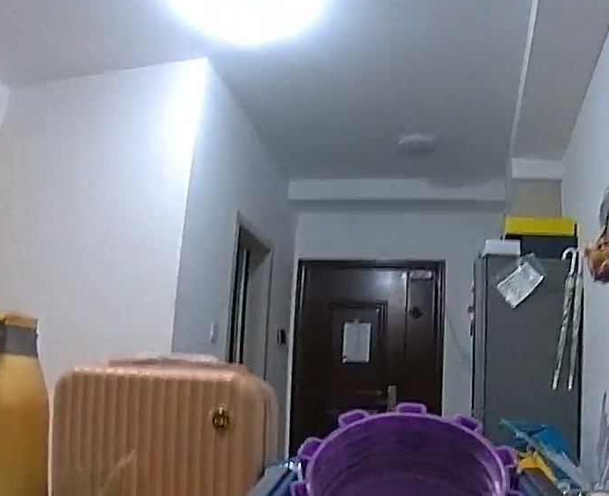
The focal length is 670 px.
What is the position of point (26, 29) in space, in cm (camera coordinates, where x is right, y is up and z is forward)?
(-150.3, 117.9, 320.6)

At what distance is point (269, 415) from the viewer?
873 mm

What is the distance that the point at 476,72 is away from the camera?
3399mm

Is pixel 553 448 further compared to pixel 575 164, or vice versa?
pixel 575 164

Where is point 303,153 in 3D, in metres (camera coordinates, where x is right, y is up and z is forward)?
(-0.018, 0.672, 4.752)

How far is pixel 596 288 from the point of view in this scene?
2.852 metres

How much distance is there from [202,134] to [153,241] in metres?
0.641

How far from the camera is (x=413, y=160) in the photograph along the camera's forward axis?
184.69 inches

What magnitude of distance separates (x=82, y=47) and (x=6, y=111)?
0.750 m

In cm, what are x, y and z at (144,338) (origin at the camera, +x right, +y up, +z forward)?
(-77.8, -41.9, 313.8)

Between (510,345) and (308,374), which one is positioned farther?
(308,374)

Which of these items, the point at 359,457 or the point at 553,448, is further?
the point at 553,448

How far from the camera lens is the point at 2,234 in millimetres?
3500

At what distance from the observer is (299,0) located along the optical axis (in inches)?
115.74

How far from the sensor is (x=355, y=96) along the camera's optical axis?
3.835 m

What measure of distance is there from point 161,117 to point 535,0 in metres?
1.962

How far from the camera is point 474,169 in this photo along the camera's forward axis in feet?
15.444

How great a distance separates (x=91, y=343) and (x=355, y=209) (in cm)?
273.5

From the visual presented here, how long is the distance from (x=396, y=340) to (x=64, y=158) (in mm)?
2817

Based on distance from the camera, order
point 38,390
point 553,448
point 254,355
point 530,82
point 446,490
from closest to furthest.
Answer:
point 446,490
point 38,390
point 553,448
point 530,82
point 254,355

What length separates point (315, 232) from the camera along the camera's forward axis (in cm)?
539.2

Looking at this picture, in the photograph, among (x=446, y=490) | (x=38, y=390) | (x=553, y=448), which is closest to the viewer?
(x=446, y=490)

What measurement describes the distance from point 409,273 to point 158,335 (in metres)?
2.535
